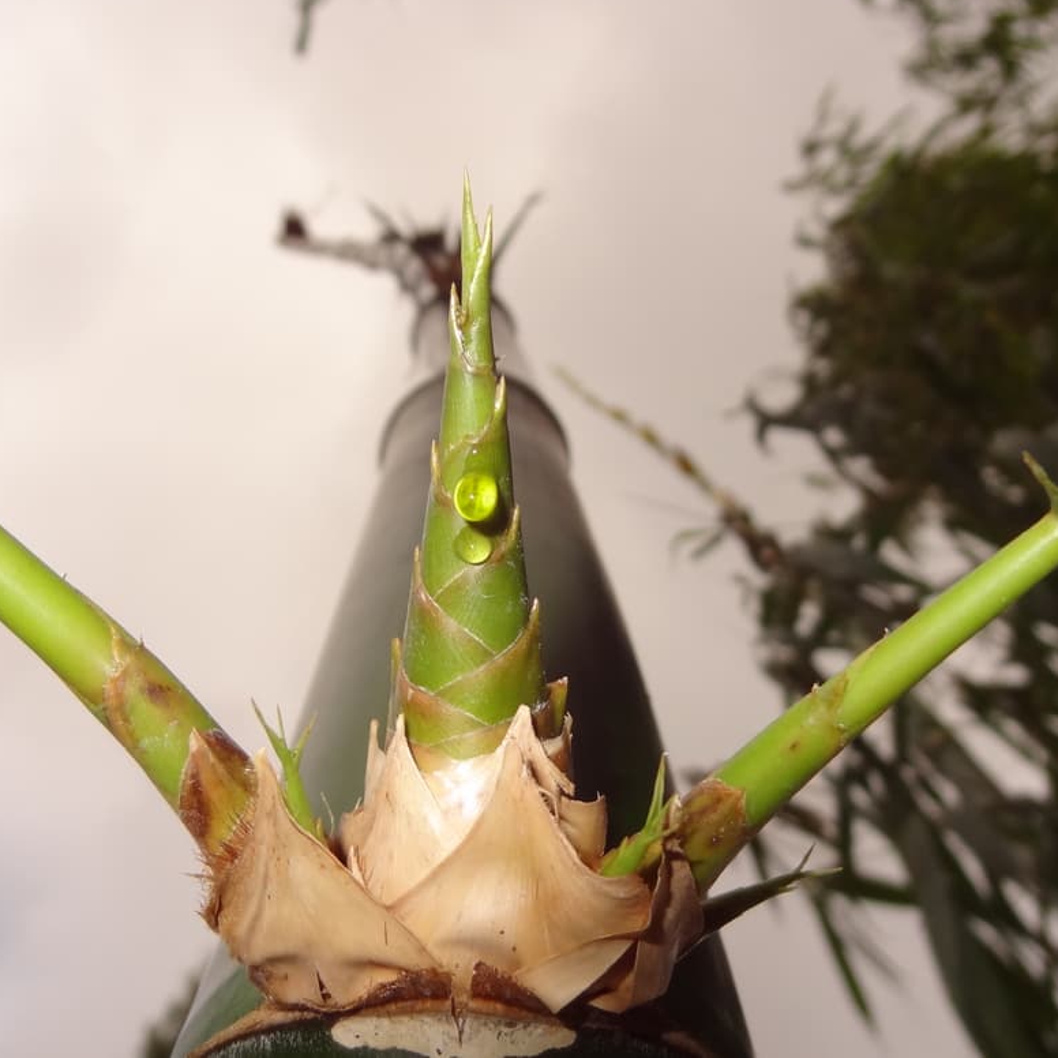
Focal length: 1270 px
The pointed bamboo tip at column 475, row 282 lies at roughly 6 inches from the camera.
Relative to the camera, the pale green stalk at column 468, row 554 sits at a depth of 6 inches.
The depth at the surface at column 446, row 642 is 6 inches.
The image puts the surface at column 466, row 562 at a depth of 6 inches.
From where the picture was taken, the surface at column 475, row 540 is about 6 inches away.
Relative to the camera, the surface at column 186, row 769 sits at a depth of 6 inches.
The distance separating the surface at column 475, row 540 and the surface at column 186, row 769 is roughly 2 inches.
